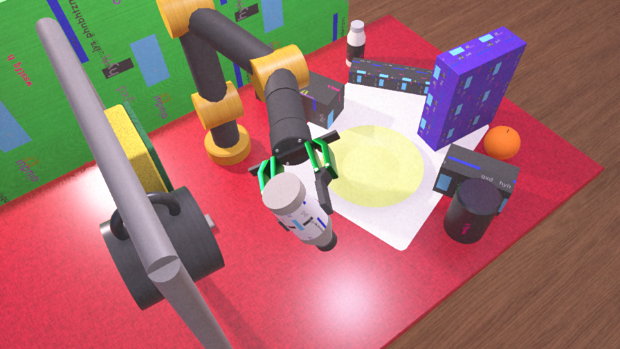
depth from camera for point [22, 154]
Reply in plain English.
Looking through the camera, point [22, 154] is about 105.0cm away.
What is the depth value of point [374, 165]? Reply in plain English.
From the viewpoint of this photo, point [374, 165] is 91.8cm away.
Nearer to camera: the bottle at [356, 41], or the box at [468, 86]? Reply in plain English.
Of the bottle at [356, 41] and the box at [468, 86], nearest the camera position is the box.
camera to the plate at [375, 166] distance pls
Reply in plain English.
Looking through the camera, the plate at [375, 166] is about 91.7cm away.
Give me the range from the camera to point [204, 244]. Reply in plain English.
From the lens, point [204, 244] is about 37.9cm away.
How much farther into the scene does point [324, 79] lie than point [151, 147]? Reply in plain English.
The range offset of point [324, 79] beyond point [151, 147] is 58.4cm.
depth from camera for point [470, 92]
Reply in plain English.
Point [470, 92] is at a depth of 83.3cm.
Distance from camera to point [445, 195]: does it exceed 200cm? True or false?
false
